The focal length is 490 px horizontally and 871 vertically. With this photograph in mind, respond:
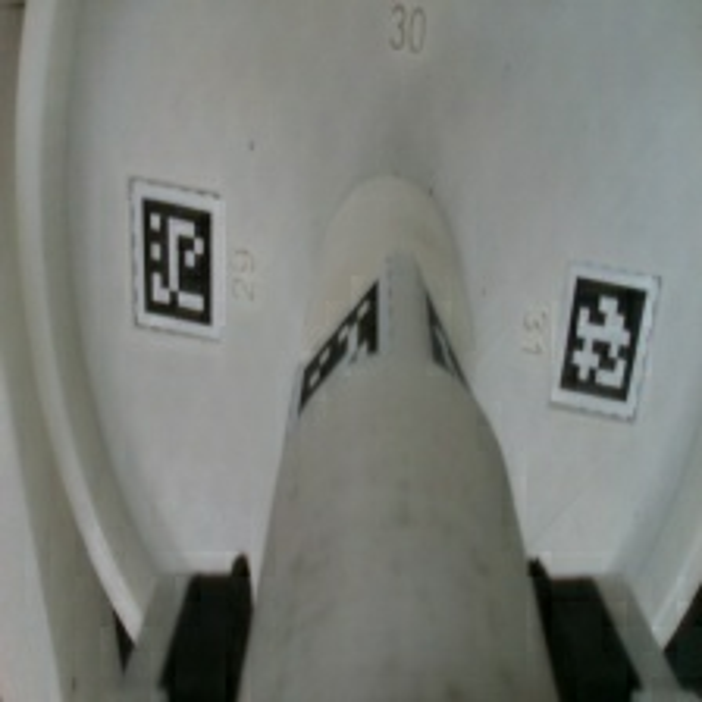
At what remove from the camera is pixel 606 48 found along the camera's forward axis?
129 millimetres

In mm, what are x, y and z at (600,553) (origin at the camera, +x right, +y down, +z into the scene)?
(78, 37, 159)

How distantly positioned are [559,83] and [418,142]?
0.123 ft

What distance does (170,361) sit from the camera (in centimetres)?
15.4

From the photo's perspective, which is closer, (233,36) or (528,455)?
(233,36)

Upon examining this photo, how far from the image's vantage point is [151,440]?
6.29 inches

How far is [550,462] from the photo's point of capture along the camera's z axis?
154 mm

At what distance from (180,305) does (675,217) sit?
0.466ft

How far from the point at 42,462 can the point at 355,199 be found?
10.0 cm

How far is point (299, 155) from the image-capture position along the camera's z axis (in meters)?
0.139

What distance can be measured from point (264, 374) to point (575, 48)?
10.1 cm

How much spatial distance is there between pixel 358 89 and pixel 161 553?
0.354 feet

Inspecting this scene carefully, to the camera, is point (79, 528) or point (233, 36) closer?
point (233, 36)

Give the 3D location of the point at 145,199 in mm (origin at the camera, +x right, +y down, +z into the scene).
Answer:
(-61, -24, 144)

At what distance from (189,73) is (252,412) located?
0.059m

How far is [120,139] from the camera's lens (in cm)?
14.0

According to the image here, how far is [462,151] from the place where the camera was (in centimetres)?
13.6

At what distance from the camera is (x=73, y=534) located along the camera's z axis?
155 millimetres

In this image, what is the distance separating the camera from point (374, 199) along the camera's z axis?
13.4 centimetres

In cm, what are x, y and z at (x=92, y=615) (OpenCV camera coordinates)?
(-8.7, 5.1, 16.5)
